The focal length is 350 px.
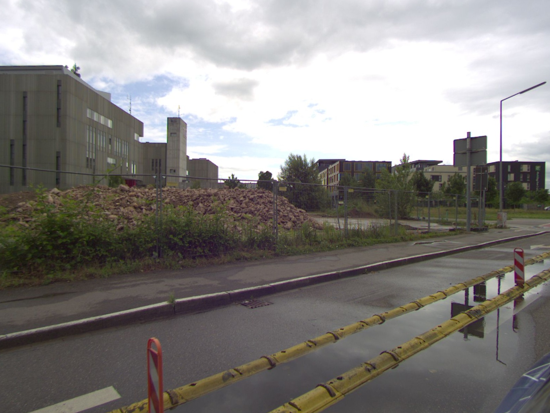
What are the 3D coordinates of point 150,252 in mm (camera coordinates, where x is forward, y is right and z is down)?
(7432, -2714, 965)

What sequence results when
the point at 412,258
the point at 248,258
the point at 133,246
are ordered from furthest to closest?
the point at 412,258
the point at 248,258
the point at 133,246

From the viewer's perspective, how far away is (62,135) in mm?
61229

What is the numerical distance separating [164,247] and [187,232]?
0.75 meters

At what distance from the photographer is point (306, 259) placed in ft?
29.8

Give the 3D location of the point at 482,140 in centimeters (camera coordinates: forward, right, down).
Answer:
(1875, 1076, -330)

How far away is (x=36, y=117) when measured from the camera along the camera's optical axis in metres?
61.2

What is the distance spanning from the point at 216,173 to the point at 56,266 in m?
4.00

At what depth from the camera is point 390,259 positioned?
9.62m

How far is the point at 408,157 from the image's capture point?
35421 millimetres

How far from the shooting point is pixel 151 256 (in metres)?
7.62

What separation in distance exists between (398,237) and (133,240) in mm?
10414

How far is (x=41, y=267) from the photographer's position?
618cm

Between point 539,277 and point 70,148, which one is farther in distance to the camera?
point 70,148

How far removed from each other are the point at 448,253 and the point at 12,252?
1186 cm

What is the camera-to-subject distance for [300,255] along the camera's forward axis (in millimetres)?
9563

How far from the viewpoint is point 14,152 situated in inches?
2402

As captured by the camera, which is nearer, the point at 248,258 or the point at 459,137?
the point at 248,258

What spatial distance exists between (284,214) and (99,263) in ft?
39.7

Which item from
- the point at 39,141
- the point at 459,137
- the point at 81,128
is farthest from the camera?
the point at 81,128

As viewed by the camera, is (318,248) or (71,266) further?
(318,248)

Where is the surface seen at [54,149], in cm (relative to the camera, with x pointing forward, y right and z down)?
(6121, -4025, -1005)

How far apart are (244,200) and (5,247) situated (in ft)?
43.3
